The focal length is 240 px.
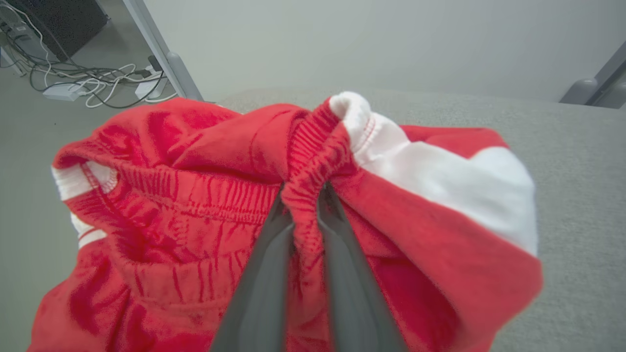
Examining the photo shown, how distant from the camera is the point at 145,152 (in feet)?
0.451

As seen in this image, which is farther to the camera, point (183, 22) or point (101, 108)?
point (101, 108)

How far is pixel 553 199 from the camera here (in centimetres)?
16.5

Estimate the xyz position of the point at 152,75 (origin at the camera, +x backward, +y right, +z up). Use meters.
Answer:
(-1.024, -0.702, 0.422)

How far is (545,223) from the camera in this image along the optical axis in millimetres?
155

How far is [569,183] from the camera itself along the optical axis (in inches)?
6.77

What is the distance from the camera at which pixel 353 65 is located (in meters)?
0.538

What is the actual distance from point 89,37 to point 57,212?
1.192 m

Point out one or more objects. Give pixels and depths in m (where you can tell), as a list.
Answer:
- garment (196,206)
- white power strip (63,90): 1.039 m

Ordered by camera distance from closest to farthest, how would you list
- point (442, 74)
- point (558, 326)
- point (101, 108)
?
point (558, 326)
point (442, 74)
point (101, 108)

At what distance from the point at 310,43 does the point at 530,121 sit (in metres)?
0.436

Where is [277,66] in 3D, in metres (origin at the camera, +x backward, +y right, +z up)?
(-0.589, -0.089, 0.261)

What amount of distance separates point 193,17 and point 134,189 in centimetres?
57.7

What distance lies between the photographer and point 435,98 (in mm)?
259

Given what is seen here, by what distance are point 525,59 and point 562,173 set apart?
391 mm

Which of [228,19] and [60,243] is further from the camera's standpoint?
[60,243]

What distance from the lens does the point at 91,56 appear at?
3.999ft

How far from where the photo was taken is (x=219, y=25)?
54.0 cm
